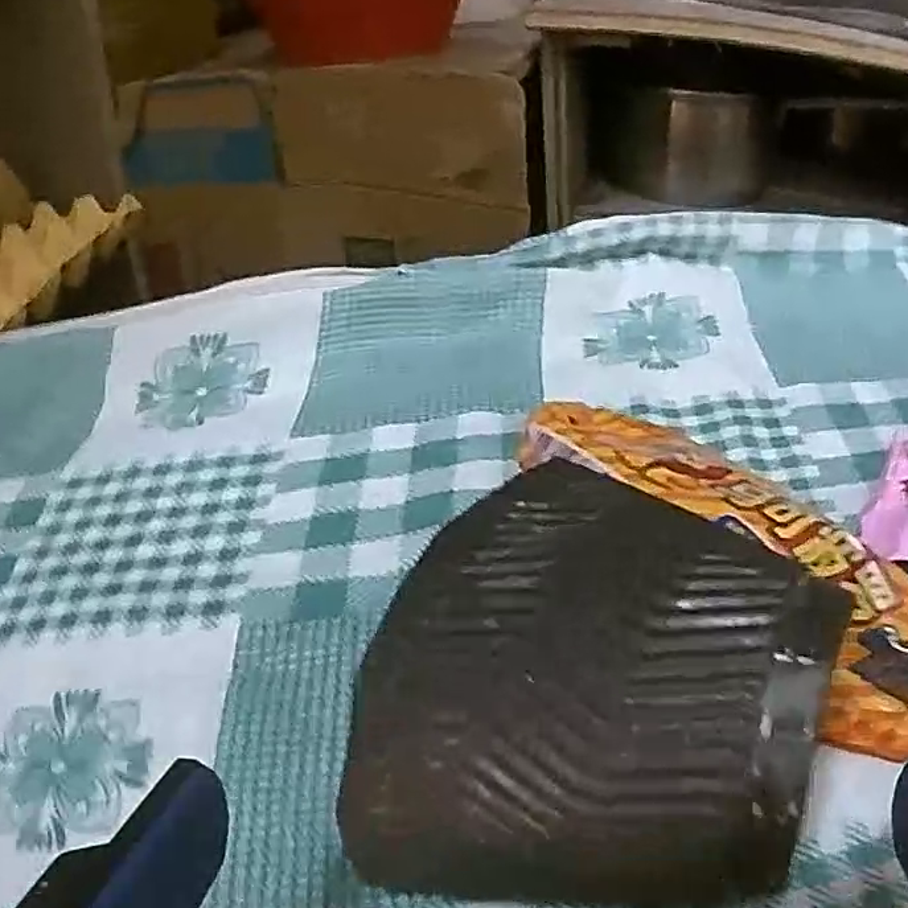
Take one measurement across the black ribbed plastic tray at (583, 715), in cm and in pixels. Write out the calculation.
Actual size: about 7.6 cm
Opposite edges: (364, 653), (814, 752)
Apparent size = sqrt((814 - 364)^2 + (752 - 653)^2) = 461 px
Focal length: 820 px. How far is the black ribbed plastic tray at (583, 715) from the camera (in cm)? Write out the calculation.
Distance = focal length * actual size / apparent size = 820 * 7.6 / 461 = 13.5 cm
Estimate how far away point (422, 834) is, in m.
0.127
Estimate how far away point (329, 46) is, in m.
0.559
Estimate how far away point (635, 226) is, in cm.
30.3
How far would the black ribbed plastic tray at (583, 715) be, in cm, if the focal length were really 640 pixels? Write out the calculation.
Distance = focal length * actual size / apparent size = 640 * 7.6 / 461 = 10.6 cm
